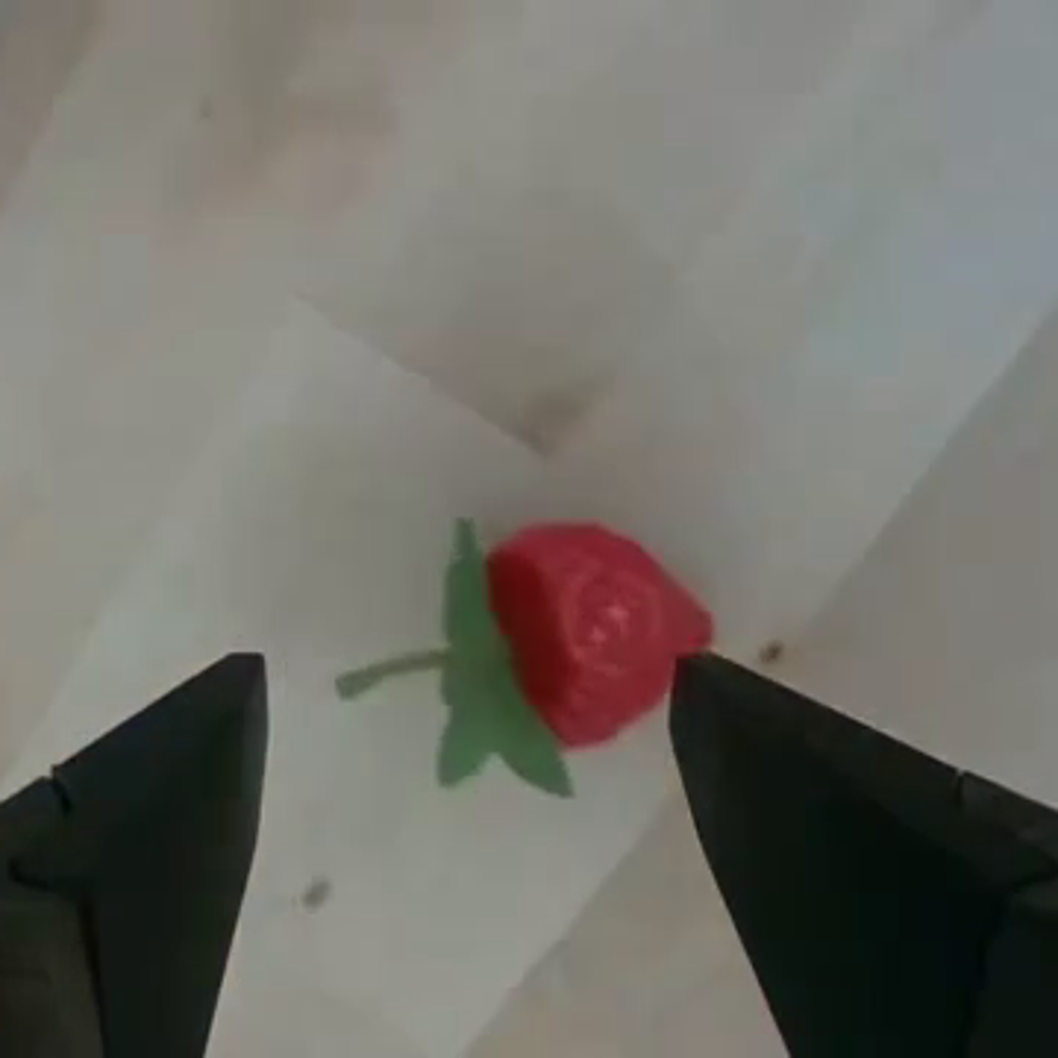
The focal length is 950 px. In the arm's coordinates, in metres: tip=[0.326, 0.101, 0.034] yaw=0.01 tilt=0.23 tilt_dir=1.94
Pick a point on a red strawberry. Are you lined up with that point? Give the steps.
Red strawberry: at (598, 624)
Going straight down, the gripper lands at: (476, 626)
Gap right in the picture ≈ 0.016 m
Gap up in the picture ≈ 0.005 m
Picture right, in the arm's axes = (cos(yaw), sin(yaw)) = (cos(0.01), sin(0.01)) = (1.000, 0.010)
Picture up, in the arm's axes = (-sin(yaw), cos(yaw)) = (-0.010, 1.000)
Move = gap right * picture right + gap up * picture up = 0.016 * (1.000, 0.010) + 0.005 * (-0.010, 1.000) = (0.016, 0.005) m
Goal = tip + move = (0.326, 0.101) + (0.016, 0.005) = (0.342, 0.106) m
Distance to move = sqrt(0.016^2 + 0.005^2) = 0.017 m
Lined up (within 0.02 m)? 0.017 < 0.02, so yes
